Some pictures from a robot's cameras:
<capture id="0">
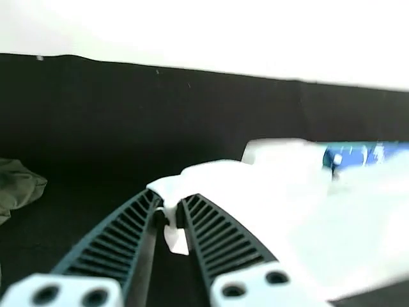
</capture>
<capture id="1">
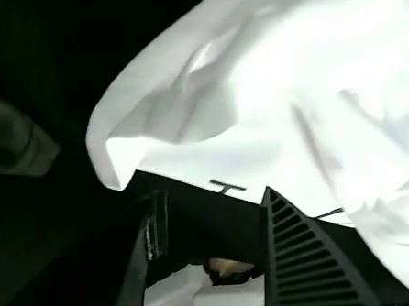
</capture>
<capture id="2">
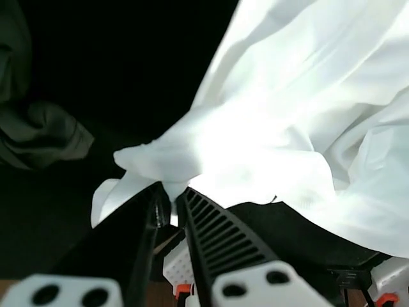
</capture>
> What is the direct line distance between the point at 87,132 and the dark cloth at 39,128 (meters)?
Estimated: 0.034 m.
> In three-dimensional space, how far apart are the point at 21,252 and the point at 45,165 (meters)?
Straight line: 0.095 m.
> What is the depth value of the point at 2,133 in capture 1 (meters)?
Maybe 0.158 m.
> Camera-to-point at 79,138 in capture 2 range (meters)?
Around 0.214 m.
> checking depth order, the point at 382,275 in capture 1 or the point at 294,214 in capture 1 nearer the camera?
The point at 294,214 in capture 1 is closer to the camera.
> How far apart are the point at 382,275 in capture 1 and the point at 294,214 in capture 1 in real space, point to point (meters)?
0.163 m or so.
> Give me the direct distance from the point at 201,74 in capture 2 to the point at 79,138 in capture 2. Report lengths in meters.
About 0.101 m.
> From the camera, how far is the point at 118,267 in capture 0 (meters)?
The camera is 0.083 m from the point at 118,267 in capture 0.
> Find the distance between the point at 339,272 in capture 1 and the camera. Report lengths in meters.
Somewhere near 0.097 m.
